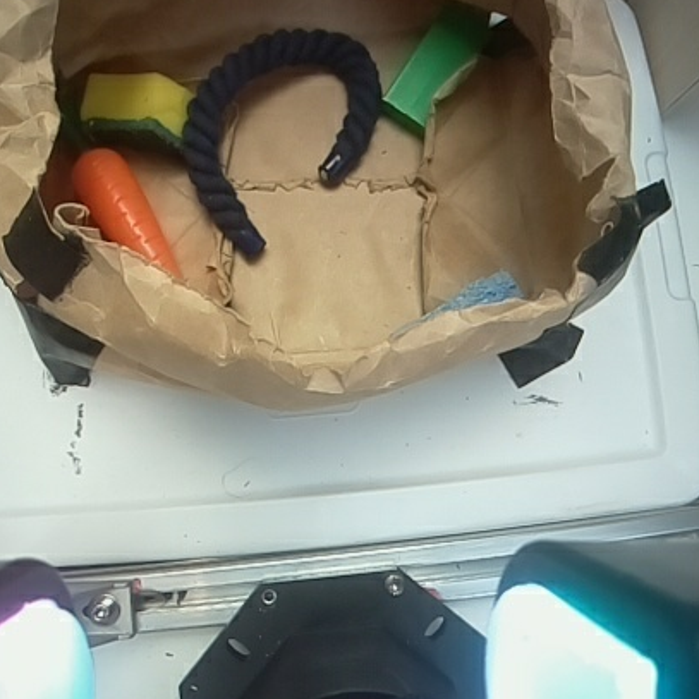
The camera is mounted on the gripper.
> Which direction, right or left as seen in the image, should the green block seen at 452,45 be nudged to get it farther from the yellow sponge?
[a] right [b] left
a
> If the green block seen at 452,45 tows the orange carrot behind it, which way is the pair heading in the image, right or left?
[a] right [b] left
a
